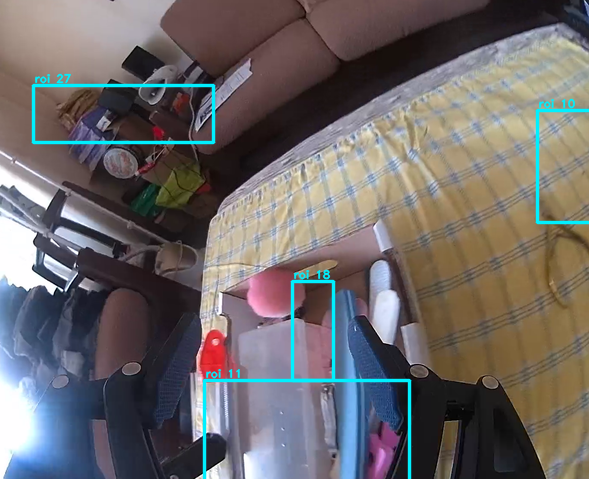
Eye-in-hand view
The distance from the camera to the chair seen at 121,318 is 64 cm.
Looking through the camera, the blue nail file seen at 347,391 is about 17 cm away.
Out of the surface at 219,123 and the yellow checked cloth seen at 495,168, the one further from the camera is the surface at 219,123.
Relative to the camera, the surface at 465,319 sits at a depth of 17 cm.
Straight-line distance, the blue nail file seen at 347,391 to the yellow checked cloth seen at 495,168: 24 cm.
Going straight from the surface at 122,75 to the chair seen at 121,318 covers 149 cm.
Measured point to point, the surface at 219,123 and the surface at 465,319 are 89 cm apart.
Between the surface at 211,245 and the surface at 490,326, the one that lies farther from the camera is the surface at 211,245.
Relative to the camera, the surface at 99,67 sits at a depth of 106 cm.
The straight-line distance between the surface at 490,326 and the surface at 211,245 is 41 cm.
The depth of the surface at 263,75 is 73 cm.
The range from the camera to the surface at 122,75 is 116 cm.
